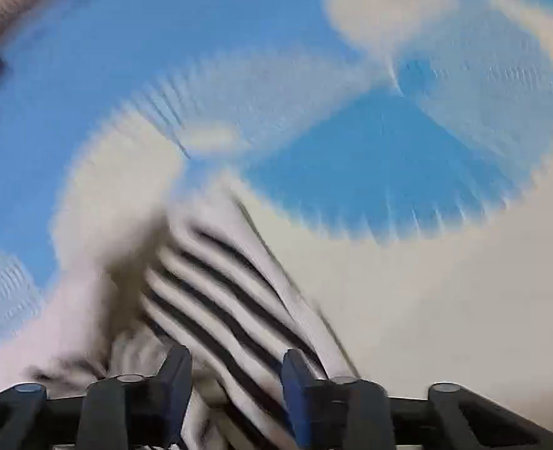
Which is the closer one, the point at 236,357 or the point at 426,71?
the point at 236,357

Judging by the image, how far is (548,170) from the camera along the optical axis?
0.248 metres

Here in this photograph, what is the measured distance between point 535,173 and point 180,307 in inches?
9.03

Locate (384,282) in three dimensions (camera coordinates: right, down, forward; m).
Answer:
(0.059, 0.031, 0.246)

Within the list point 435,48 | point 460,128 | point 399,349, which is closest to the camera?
point 399,349

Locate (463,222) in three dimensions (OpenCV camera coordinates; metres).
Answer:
(0.107, -0.002, 0.250)

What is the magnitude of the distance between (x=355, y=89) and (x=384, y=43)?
6.1 cm

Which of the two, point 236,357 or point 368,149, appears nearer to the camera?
point 236,357

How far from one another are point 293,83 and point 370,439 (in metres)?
0.328

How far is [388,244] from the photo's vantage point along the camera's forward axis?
0.259 m

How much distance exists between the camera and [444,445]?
0.072m

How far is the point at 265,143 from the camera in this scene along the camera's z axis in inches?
13.19

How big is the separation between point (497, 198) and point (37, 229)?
1.185ft

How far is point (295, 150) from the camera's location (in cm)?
32.1

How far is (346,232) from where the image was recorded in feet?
0.892

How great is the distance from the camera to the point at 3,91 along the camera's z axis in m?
0.588

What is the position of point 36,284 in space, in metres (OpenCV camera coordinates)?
(-0.190, 0.046, 0.333)

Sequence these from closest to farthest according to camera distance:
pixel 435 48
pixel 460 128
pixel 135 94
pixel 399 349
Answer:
pixel 399 349
pixel 460 128
pixel 435 48
pixel 135 94

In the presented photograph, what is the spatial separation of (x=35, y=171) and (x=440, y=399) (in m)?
0.448

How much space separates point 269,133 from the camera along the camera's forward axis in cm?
33.9

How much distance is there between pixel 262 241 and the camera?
286 mm

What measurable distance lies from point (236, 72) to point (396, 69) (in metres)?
0.142

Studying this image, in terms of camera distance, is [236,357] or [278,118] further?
[278,118]
